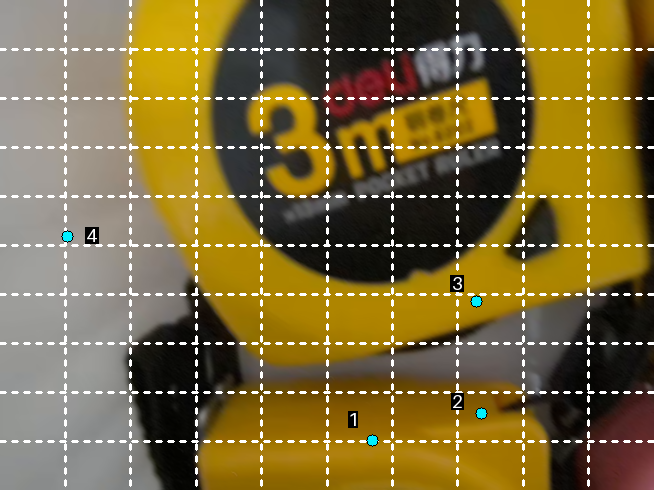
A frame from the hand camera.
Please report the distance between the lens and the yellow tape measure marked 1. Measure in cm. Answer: around 6.8cm
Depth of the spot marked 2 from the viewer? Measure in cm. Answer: around 6.9cm
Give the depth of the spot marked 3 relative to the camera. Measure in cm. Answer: around 5.3cm
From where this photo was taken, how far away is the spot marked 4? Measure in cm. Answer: around 9.1cm
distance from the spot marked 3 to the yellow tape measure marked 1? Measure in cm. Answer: around 2.8cm
